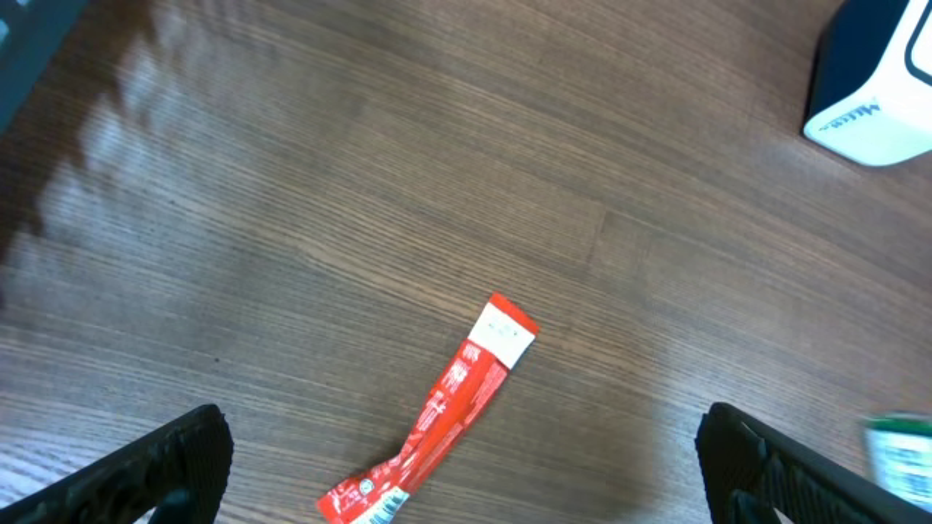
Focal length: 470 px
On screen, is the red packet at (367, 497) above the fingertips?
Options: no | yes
no
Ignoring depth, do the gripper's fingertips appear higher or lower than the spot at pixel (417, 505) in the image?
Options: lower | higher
higher
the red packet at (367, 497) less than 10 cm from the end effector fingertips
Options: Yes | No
No
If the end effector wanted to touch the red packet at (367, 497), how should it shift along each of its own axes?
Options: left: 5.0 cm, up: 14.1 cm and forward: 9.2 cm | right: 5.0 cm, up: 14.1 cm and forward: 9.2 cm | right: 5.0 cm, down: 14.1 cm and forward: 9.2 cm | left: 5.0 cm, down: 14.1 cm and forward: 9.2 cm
left: 5.0 cm, down: 14.1 cm and forward: 9.2 cm
